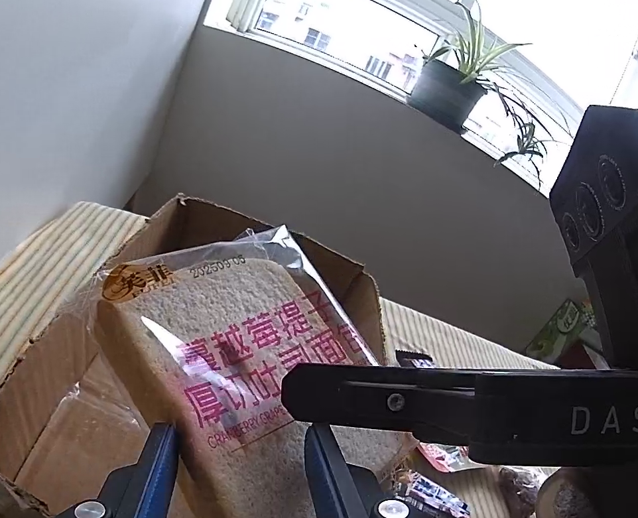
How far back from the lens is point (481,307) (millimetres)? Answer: 1013 millimetres
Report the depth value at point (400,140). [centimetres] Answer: 78.1 centimetres
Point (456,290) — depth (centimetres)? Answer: 98.0 centimetres
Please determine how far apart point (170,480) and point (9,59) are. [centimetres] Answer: 23.3 centimetres
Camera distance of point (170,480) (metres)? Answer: 0.090 metres
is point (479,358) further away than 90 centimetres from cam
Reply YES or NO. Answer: NO
